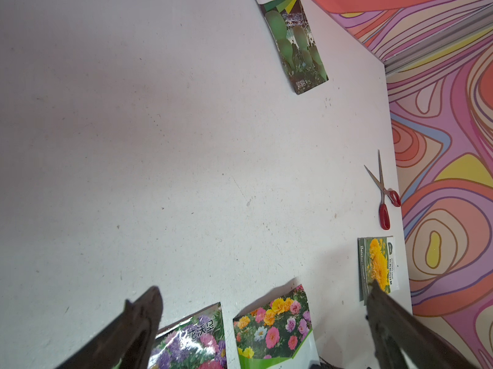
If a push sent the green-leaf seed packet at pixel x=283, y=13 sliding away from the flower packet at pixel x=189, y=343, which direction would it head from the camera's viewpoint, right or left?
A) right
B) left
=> A)
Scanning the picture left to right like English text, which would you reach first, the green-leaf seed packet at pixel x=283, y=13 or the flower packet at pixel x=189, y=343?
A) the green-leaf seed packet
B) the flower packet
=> B)
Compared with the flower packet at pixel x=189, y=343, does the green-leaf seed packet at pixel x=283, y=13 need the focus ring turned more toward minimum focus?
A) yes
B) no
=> B)
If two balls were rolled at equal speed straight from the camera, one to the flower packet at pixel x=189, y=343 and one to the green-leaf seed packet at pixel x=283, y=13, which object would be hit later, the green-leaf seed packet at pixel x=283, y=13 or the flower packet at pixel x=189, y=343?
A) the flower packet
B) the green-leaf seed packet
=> B)
